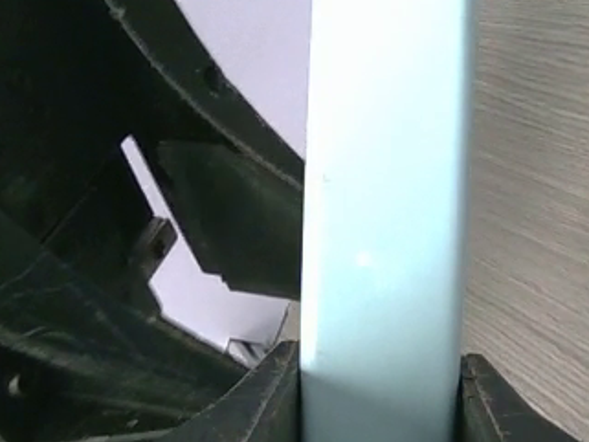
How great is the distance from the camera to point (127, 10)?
165 mm

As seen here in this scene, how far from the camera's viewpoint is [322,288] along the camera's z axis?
11.9 centimetres

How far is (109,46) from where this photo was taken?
170 millimetres

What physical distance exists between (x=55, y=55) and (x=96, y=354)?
0.069 meters

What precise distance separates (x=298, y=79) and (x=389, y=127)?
1.564 ft

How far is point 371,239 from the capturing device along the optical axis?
117mm

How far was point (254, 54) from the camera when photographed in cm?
56.5

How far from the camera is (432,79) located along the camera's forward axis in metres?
0.116

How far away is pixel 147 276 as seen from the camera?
0.205 meters

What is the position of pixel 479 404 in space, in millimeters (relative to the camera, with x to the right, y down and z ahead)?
(29, 29, 108)

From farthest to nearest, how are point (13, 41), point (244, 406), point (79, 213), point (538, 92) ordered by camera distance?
point (538, 92), point (79, 213), point (13, 41), point (244, 406)

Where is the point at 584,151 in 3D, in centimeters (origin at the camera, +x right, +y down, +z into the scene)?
(14.4, -3.5, 34.6)

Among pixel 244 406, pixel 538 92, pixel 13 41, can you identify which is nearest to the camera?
pixel 244 406

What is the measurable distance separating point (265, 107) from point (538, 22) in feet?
0.797

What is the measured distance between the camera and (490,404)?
0.106 meters

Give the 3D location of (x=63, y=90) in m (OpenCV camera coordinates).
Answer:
(-0.050, -0.028, 0.169)

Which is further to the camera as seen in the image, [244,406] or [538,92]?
[538,92]

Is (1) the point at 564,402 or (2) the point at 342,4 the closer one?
(2) the point at 342,4

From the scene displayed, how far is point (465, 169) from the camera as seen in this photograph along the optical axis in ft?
0.381

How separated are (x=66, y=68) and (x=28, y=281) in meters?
0.056

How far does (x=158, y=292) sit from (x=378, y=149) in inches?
20.27

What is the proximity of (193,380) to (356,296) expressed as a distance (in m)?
0.043

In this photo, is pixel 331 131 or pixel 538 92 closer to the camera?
pixel 331 131
